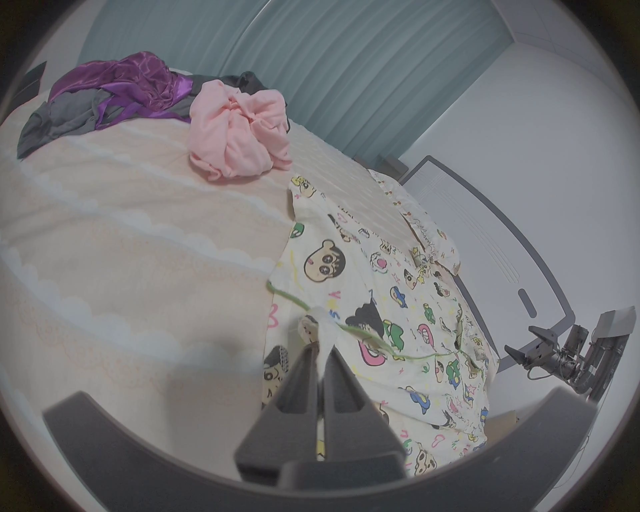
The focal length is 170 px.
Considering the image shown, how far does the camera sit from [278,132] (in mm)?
212

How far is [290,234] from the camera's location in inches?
7.21

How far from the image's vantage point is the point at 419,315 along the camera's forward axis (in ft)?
0.84

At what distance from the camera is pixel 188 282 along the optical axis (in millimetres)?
97

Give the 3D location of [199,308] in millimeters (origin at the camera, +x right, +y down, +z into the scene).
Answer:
(-75, 33, 93)

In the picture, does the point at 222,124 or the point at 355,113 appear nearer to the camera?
the point at 222,124

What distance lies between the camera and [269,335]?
0.11 metres

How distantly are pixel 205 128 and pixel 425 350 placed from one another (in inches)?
14.90

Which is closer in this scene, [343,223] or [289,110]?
[343,223]

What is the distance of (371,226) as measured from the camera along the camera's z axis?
1.249ft

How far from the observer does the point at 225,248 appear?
0.424 ft

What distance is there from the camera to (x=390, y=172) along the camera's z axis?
4.518ft

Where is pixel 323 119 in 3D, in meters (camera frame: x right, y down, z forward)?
(0.042, -1.057, 1.120)

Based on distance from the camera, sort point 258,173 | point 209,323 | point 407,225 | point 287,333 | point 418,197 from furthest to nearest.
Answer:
point 418,197 → point 407,225 → point 258,173 → point 287,333 → point 209,323

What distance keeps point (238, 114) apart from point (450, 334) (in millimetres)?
503

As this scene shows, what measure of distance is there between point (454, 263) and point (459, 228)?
0.27 metres

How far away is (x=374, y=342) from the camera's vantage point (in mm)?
147

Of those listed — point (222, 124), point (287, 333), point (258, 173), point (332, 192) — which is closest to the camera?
point (287, 333)

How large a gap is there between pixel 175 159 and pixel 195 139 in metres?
0.04

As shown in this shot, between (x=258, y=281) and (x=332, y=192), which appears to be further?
(x=332, y=192)

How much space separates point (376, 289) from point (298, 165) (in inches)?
12.11

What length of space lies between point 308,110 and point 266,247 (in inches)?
55.07

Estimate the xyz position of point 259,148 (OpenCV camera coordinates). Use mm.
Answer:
(-75, -137, 190)
